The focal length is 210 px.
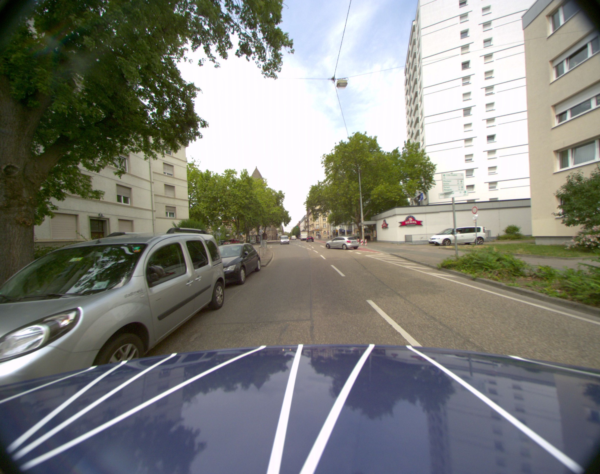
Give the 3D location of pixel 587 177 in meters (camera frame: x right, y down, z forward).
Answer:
(15.48, -3.33, 11.40)

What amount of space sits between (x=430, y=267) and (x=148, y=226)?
24555mm

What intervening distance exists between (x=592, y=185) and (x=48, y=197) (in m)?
22.1

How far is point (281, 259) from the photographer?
52.5 feet

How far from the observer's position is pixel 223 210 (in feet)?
138

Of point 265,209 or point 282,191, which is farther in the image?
point 282,191

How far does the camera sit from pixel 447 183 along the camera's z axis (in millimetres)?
8600

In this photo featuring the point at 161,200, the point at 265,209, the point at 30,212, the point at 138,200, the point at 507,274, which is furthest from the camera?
the point at 265,209

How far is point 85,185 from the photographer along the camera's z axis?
7.24 m

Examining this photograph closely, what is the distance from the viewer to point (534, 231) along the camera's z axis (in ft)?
46.8

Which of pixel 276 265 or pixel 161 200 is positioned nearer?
pixel 276 265

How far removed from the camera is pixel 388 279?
815cm

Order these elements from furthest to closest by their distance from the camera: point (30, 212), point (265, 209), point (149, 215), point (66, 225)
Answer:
1. point (265, 209)
2. point (149, 215)
3. point (66, 225)
4. point (30, 212)

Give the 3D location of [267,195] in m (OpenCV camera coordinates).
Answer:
(-9.71, -12.72, 61.05)

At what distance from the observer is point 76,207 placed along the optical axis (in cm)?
1464

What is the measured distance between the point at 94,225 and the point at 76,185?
12.4 meters

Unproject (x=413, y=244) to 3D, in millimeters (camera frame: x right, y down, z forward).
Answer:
(13188, 637, 24806)

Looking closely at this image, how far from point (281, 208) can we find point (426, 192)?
44.6 metres

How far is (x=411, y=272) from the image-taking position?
972cm

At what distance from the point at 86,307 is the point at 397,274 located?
31.8ft

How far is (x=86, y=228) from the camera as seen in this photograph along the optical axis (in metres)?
15.2

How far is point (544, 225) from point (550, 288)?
13.2 meters

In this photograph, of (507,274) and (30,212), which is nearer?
(30,212)
